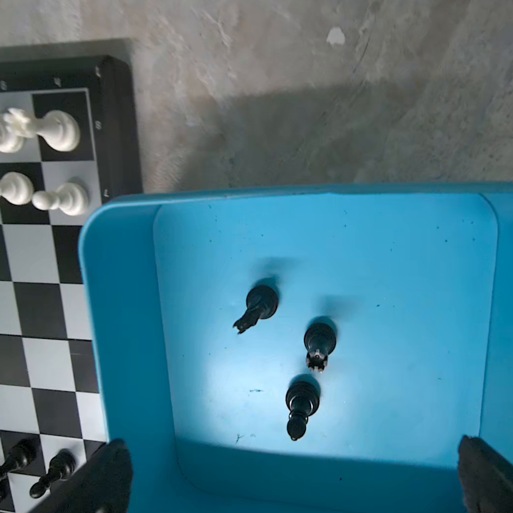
Moving sideways, through which edge could the blue tray at (x=431, y=267) leave the frame only after the longer trip: left or right?
left

Pushing it toward the image centre, which direction does the blue tray at (x=431, y=267) go: left or right?
left

